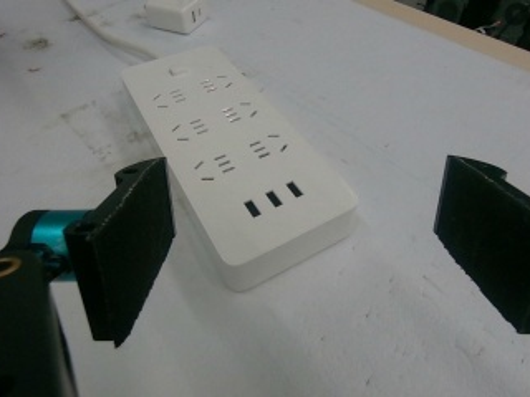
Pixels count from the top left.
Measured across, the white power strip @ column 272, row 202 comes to 0.085 metres.
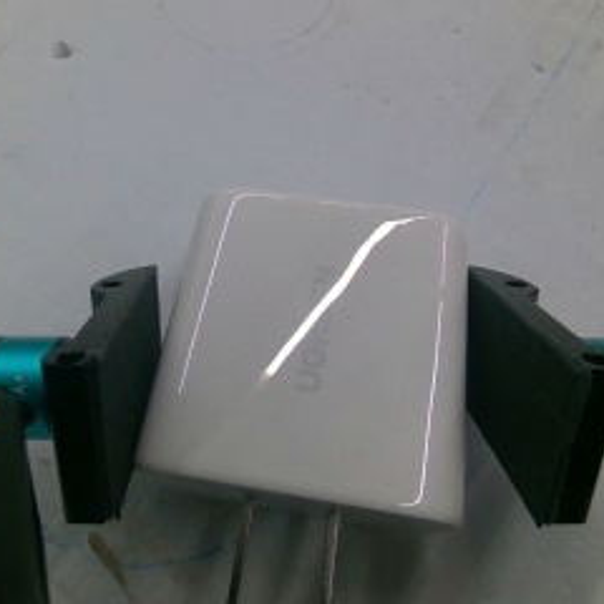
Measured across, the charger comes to 0.043 metres.
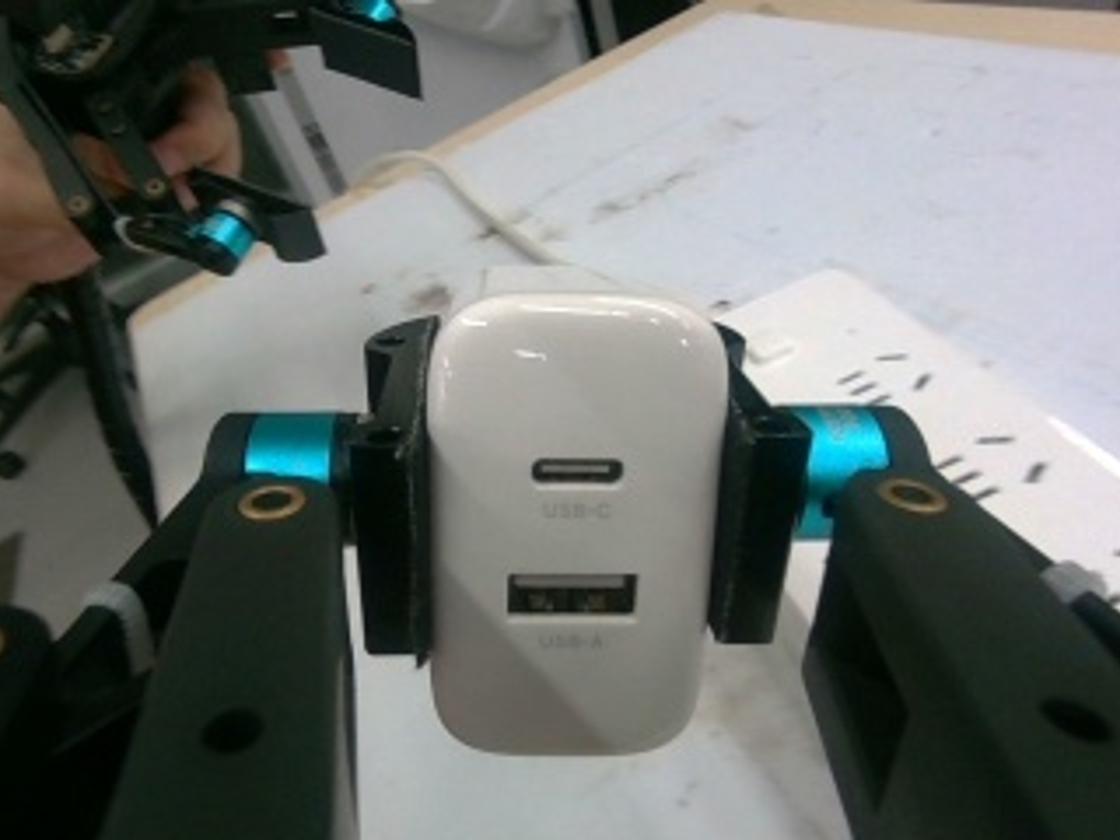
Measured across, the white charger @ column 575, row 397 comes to 0.033 metres.
